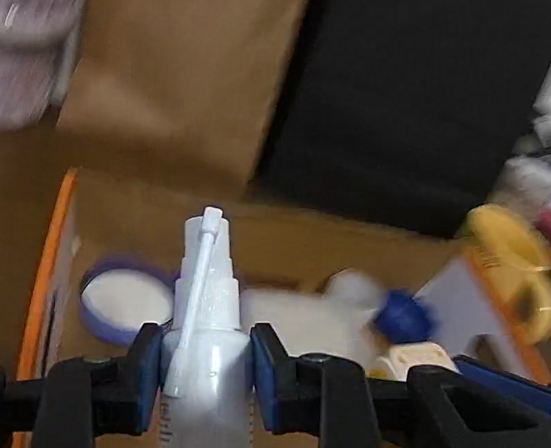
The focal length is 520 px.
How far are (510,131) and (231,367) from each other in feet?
1.574

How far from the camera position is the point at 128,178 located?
1.523 feet

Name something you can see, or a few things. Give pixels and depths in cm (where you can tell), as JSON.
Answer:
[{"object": "brown paper bag", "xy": [190, 26], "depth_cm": 46.1}, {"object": "open cardboard box", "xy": [56, 274]}, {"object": "white flat container", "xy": [293, 322], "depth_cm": 33.1}, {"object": "blue cap", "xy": [402, 316], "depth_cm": 40.8}, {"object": "black paper bag", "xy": [424, 54], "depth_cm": 45.5}, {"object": "yellow mug", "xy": [514, 274], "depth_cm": 44.8}]

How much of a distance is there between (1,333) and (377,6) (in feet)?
1.316

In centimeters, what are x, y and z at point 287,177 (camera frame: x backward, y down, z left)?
(-52.2, -4.7, -1.2)

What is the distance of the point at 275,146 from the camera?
19.82 inches

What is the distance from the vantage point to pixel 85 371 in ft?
0.309

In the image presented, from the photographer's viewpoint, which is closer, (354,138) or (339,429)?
(339,429)

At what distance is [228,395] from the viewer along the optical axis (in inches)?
4.93

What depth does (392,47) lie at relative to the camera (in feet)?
1.479

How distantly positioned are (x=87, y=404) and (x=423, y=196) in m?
0.507

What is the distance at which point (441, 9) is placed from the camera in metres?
0.431

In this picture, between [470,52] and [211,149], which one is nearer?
[470,52]

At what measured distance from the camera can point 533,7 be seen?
16.93 inches

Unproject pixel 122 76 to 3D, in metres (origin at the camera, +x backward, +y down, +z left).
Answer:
(-0.487, -0.149, 0.152)

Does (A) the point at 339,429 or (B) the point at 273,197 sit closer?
(A) the point at 339,429

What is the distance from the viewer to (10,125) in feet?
1.506

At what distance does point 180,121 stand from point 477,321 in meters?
0.336
